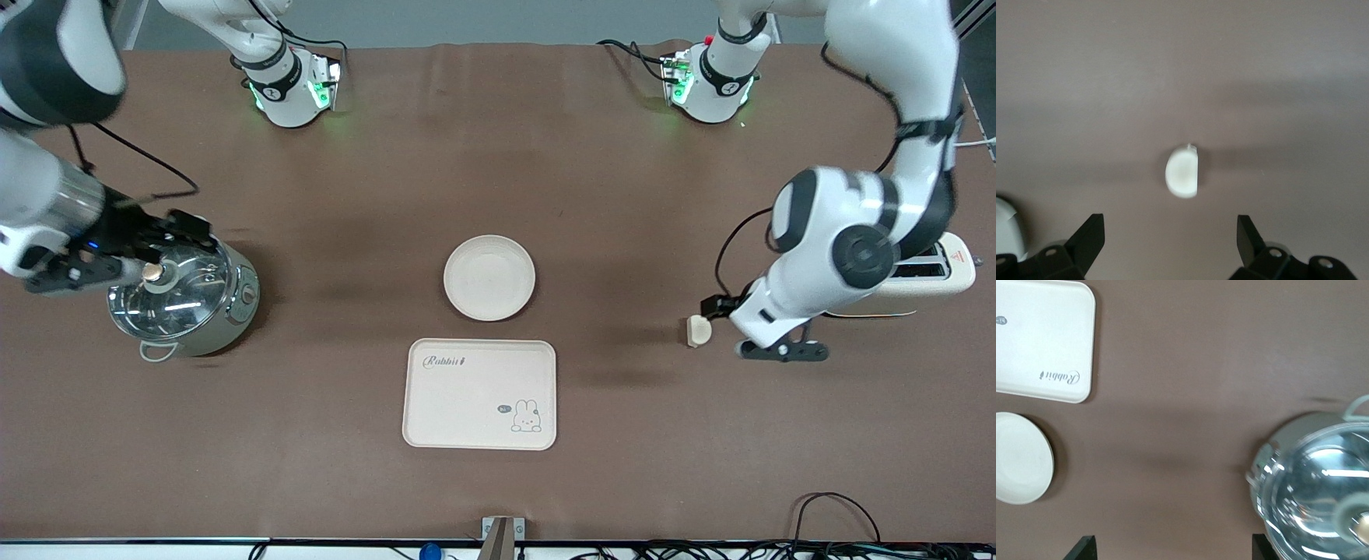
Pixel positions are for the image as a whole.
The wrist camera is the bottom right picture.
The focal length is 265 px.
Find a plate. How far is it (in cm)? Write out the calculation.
Pixel: (1012, 456)
Endpoints: (1013, 413), (1013, 504)
Apparent size = 504 − 413 = 91 px
Physical size ≈ 20.5 cm
Distance from the camera = focal length × physical size ÷ apparent size = 265 × 20.5 ÷ 91 = 59.7 cm
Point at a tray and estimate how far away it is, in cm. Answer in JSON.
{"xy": [1034, 340], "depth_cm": 51.4}
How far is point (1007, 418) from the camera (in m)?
0.551
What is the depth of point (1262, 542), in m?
0.132
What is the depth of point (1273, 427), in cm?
48.0
